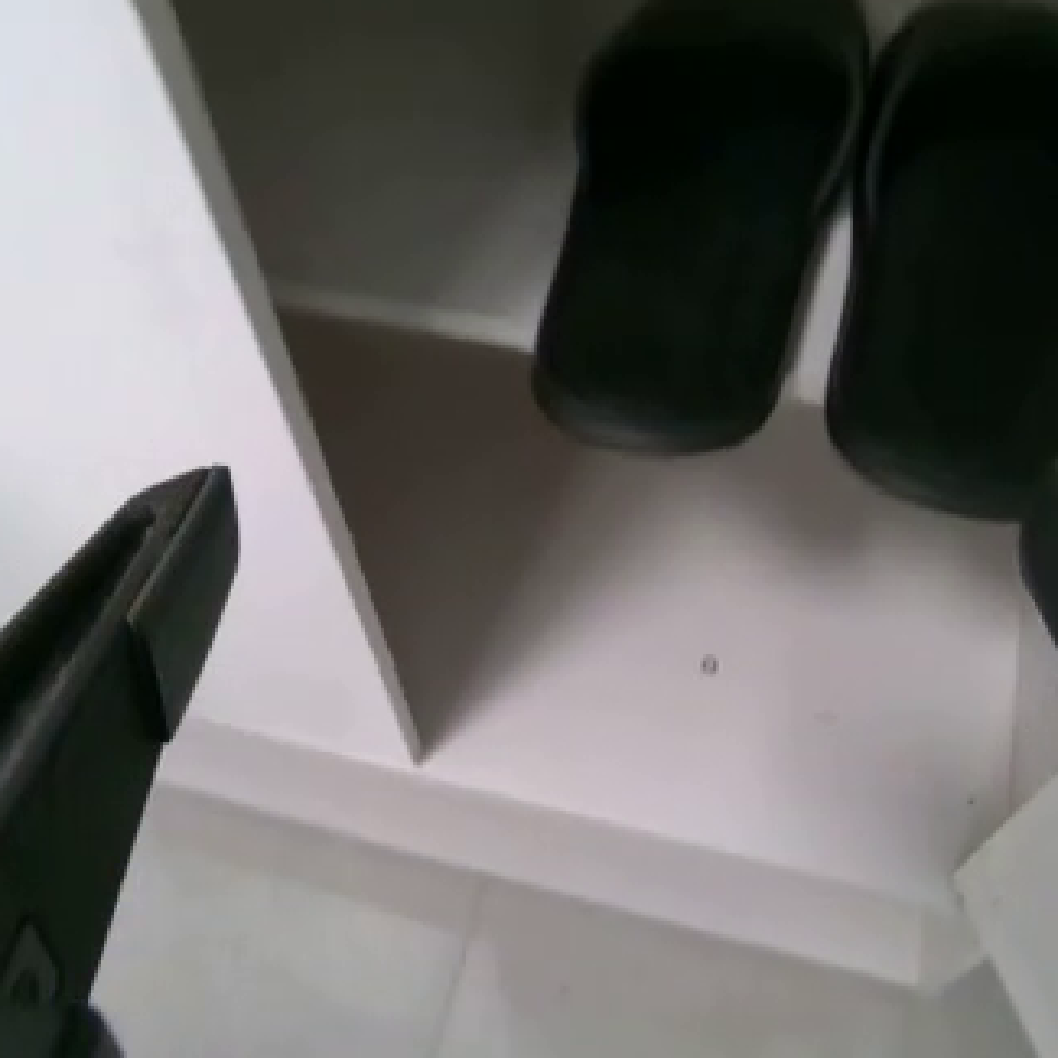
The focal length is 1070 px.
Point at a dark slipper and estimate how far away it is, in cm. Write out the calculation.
Position in the image: (724, 83)
Edge pixels: (578, 187), (822, 230)
Apparent size = √((822 - 578)² + (230 - 187)²) = 248 px
Actual size ≈ 6.3 cm
Distance from the camera = focal length × actual size / apparent size = 1070 × 6.3 / 248 = 27.2 cm
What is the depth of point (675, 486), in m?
0.47
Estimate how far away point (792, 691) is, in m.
0.43
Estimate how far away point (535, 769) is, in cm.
42.1
